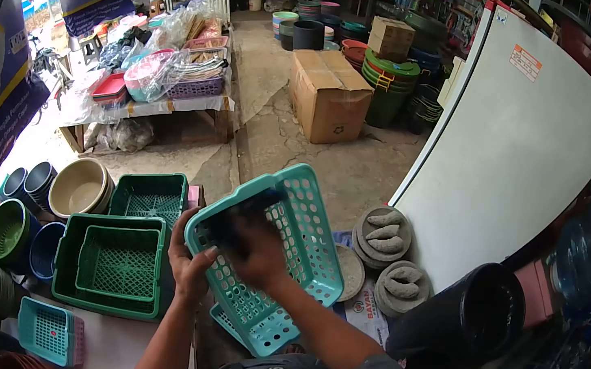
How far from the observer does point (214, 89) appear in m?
1.513

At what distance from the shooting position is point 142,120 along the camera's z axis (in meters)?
1.599

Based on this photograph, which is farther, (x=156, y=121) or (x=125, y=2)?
(x=156, y=121)

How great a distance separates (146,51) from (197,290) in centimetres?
216.1

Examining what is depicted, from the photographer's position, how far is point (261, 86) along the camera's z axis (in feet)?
7.904

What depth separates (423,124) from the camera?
2.109 meters

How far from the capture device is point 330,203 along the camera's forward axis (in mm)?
1698

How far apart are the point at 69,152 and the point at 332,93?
239.3cm

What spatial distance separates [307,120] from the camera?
1880 mm

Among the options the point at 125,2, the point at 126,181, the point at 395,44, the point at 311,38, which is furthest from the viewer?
the point at 311,38

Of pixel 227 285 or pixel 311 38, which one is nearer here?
pixel 227 285

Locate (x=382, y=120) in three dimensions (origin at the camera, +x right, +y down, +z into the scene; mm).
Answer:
(793, -559, 2105)

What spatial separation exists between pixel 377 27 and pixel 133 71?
1830mm

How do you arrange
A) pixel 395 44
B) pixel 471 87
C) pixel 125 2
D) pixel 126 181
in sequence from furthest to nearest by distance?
pixel 395 44 > pixel 126 181 > pixel 471 87 > pixel 125 2

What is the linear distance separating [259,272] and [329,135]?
5.509 feet

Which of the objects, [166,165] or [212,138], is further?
[212,138]

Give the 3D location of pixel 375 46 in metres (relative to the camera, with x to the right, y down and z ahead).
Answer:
(0.693, -1.112, 1.752)

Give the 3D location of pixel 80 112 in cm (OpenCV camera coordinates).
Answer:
(-159.5, -52.5, 130.1)

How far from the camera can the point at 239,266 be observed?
35.9 cm

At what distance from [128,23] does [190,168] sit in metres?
1.953

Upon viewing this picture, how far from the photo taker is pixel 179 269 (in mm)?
303

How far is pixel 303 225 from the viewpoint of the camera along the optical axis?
1.635 feet

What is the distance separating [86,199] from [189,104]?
0.961 meters
